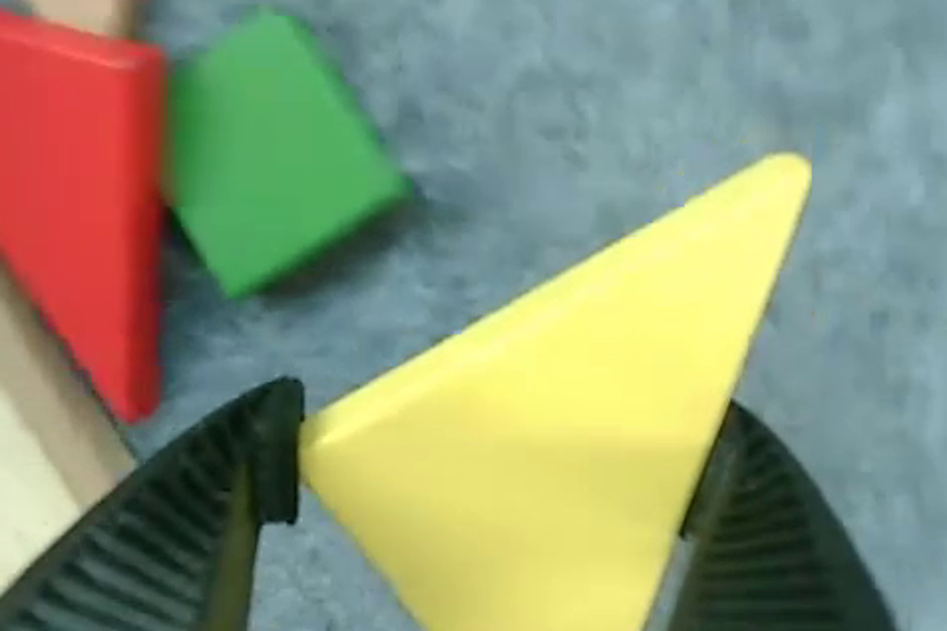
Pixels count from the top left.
width across the green square (cm):
3.5
the red triangle z-depth (cm):
14.0
sensor-to-green square distance (cm):
14.0
